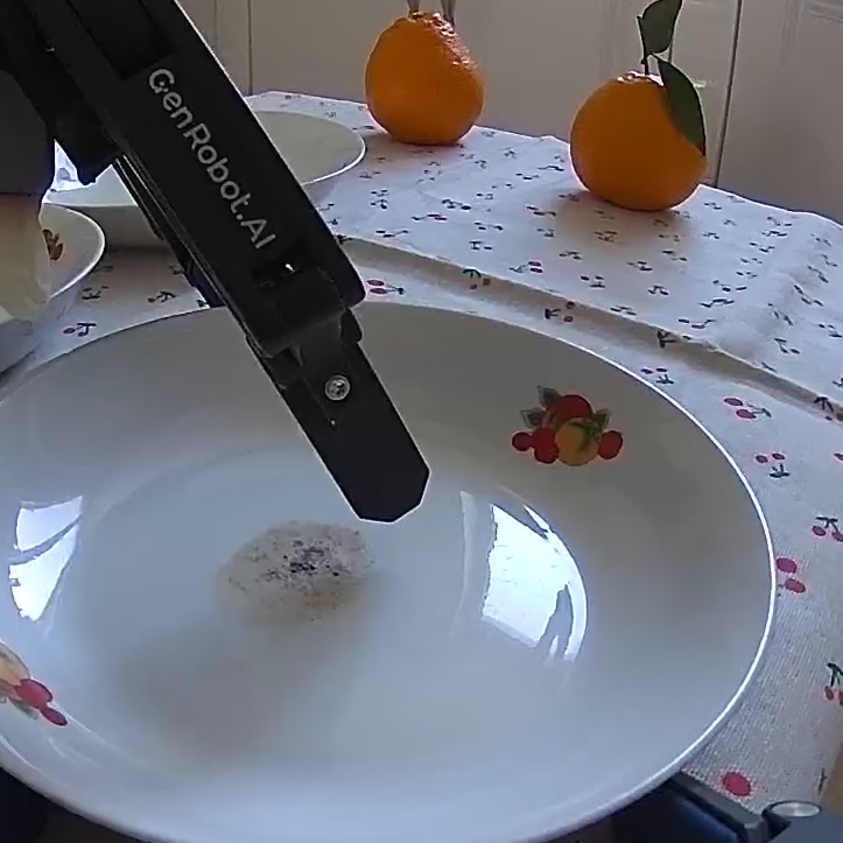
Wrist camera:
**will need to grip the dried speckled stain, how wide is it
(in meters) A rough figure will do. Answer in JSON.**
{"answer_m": 0.03}

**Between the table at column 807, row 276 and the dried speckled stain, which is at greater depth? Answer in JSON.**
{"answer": "table"}

